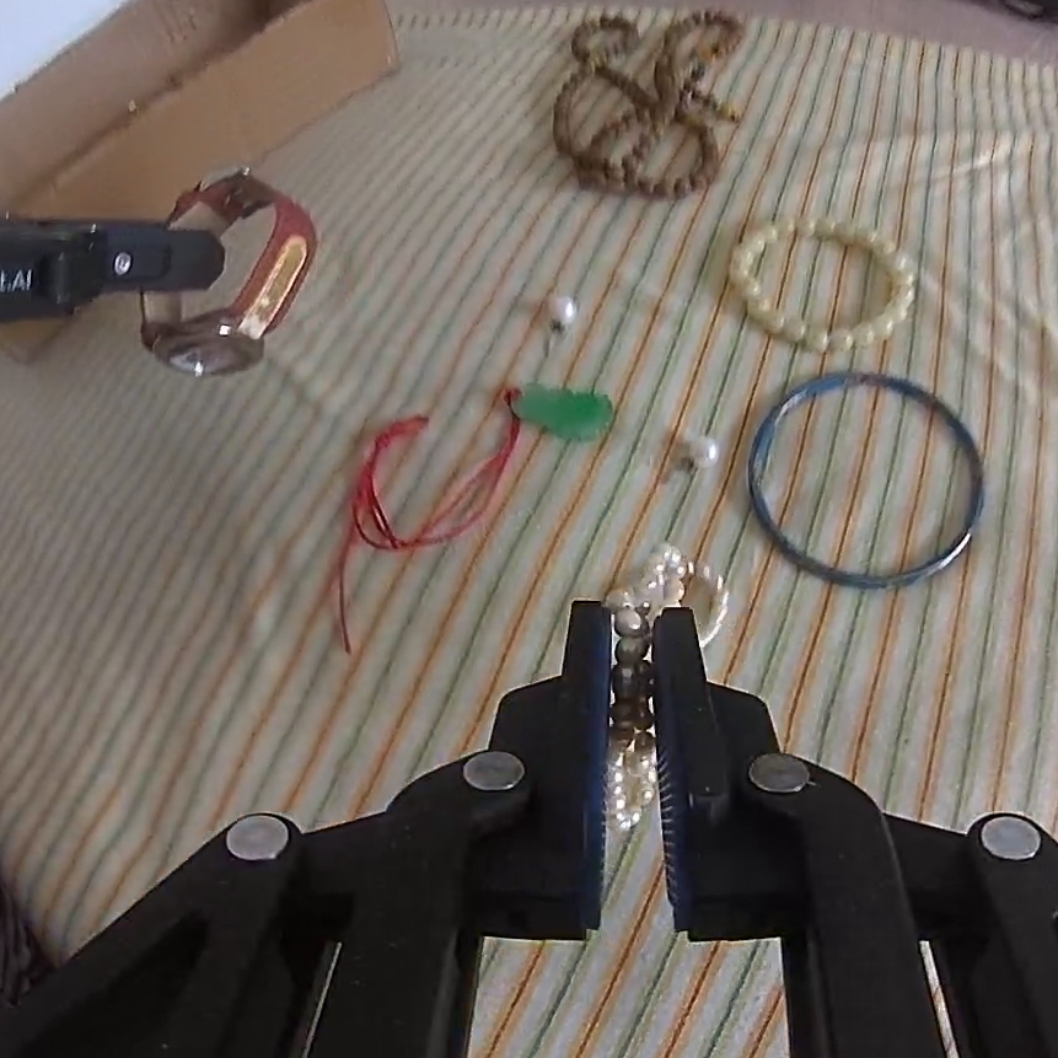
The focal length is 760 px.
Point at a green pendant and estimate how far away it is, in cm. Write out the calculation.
Location: (565, 412)
Opposite edges: (513, 408), (612, 420)
Apparent size = sqrt((612 - 513)^2 + (420 - 408)^2) = 100 px
Real size: about 3.0 cm
Distance = focal length * real size / apparent size = 760 * 3.0 / 100 = 22.8 cm
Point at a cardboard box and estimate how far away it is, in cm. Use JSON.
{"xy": [211, 68], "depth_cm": 26.6}
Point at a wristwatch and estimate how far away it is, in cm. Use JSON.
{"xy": [218, 340], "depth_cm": 17.3}
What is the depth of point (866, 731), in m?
0.169
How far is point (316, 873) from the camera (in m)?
0.060
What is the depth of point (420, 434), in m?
0.228
